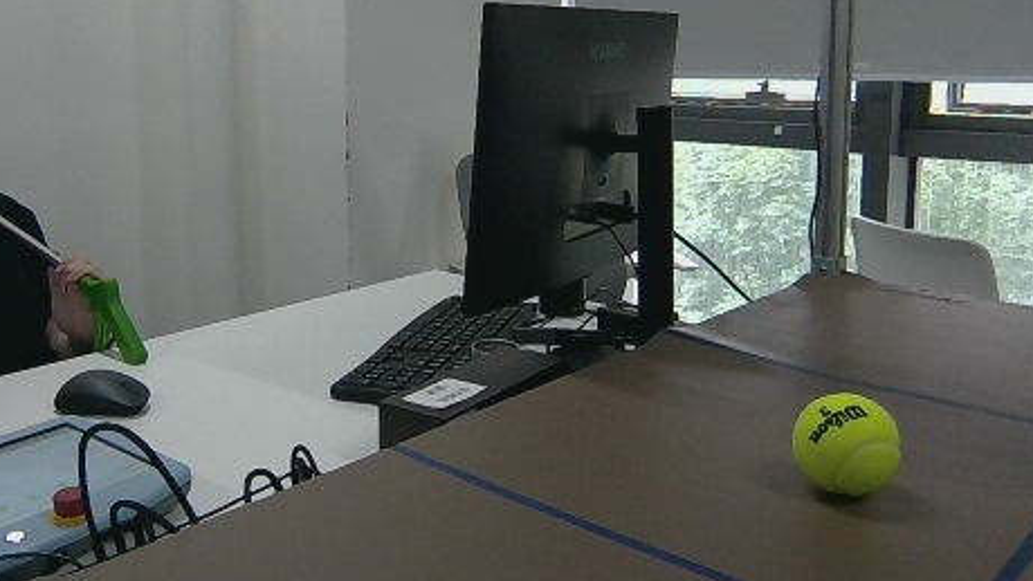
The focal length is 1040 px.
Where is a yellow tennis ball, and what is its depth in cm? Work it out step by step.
Position in the image: (847, 434)
Edges: (846, 393), (846, 494)
Size in the image = 494 - 393 = 101 px
Actual size ≈ 6.7 cm
Distance from the camera = focal length × actual size / size in the image = 1040 × 6.7 / 101 = 69.0 cm
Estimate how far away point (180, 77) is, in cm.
270.3
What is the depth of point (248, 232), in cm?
269.5
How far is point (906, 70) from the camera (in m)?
2.517
